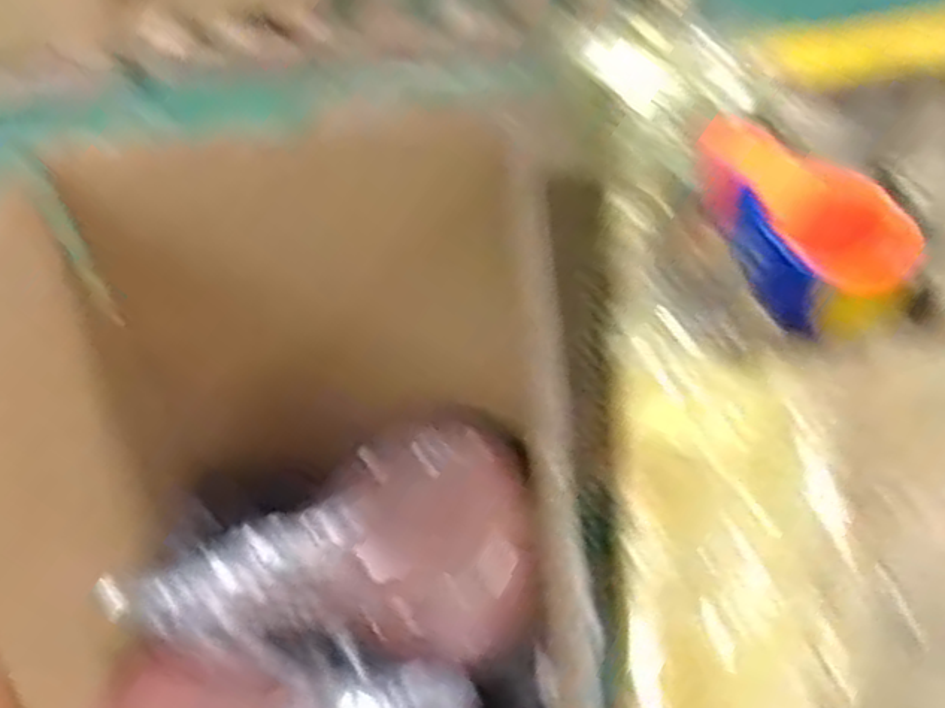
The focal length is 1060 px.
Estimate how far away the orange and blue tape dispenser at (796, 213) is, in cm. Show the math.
Opposite edges: (695, 150), (925, 257)
Real size ≈ 18.0 cm
Size in the image = √((925 - 695)² + (257 - 150)²) = 254 px
Depth = focal length × real size / size in the image = 1060 × 18.0 / 254 = 75.1 cm
